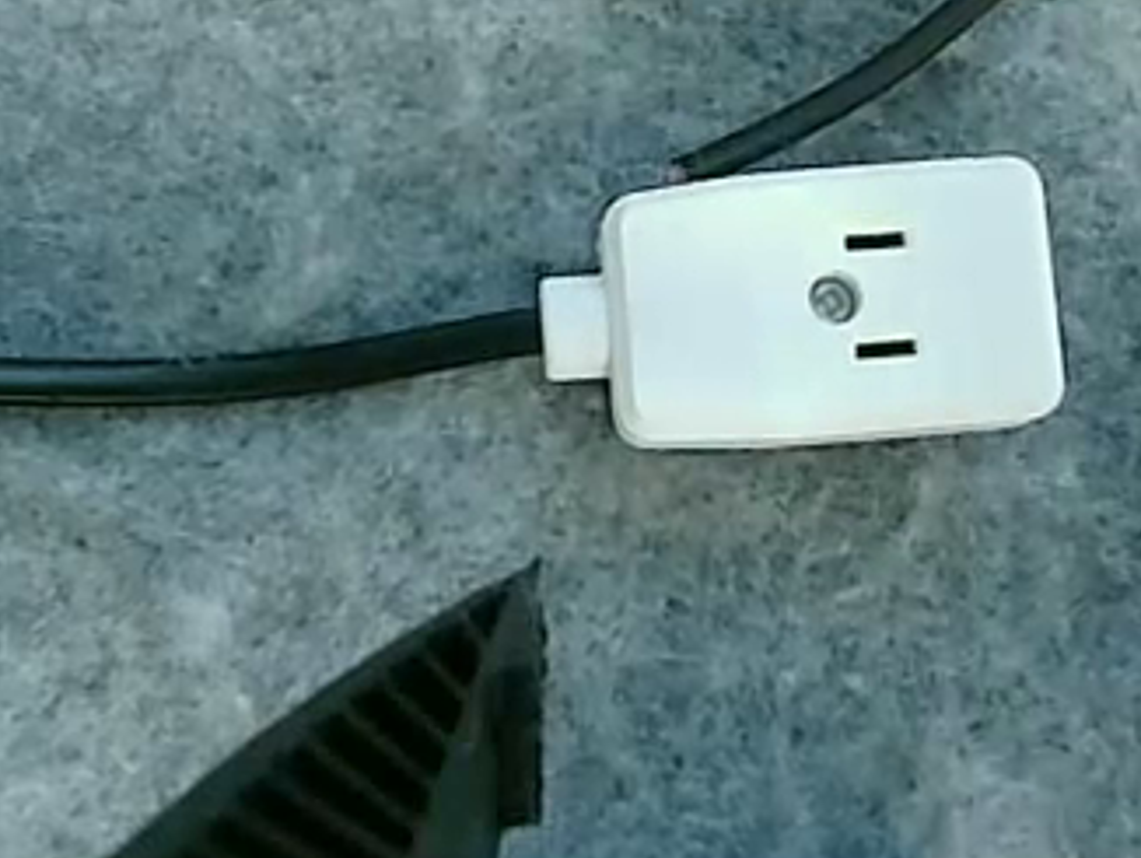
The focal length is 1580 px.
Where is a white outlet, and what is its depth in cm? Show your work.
Location: (834, 302)
Edges: (547, 326), (1050, 289)
Size in pixels = √((1050 - 547)² + (326 - 289)²) = 504 px
True size ≈ 6.2 cm
Distance from the camera = focal length · true size / size in pixels = 1580 · 6.2 / 504 = 19.4 cm
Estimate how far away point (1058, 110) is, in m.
0.228
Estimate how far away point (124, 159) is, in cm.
21.8
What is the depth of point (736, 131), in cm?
21.7
